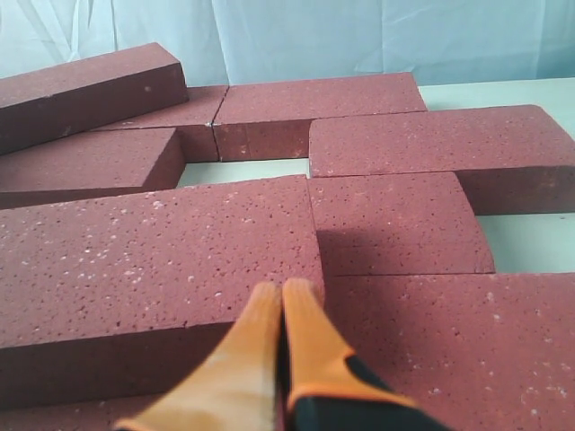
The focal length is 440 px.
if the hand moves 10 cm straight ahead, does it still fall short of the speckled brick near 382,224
Yes.
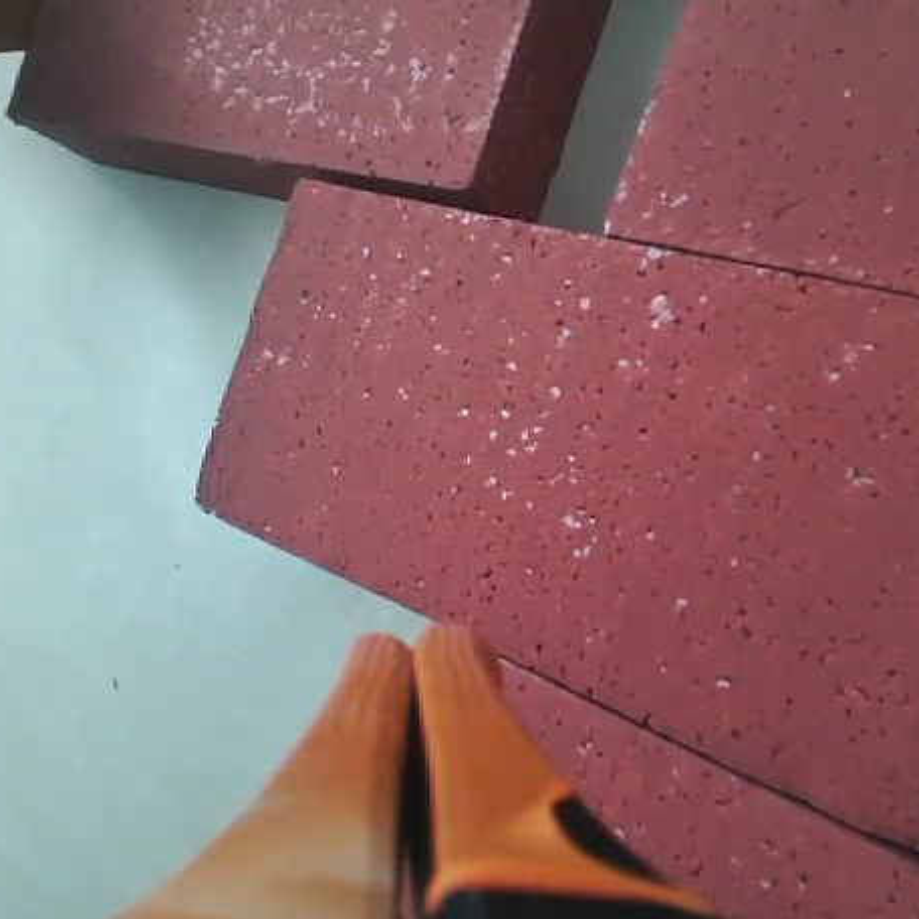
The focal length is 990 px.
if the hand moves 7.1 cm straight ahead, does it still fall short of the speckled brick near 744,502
Yes.
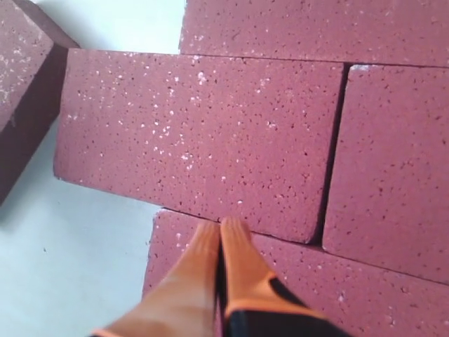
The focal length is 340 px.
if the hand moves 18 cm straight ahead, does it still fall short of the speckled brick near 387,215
No.
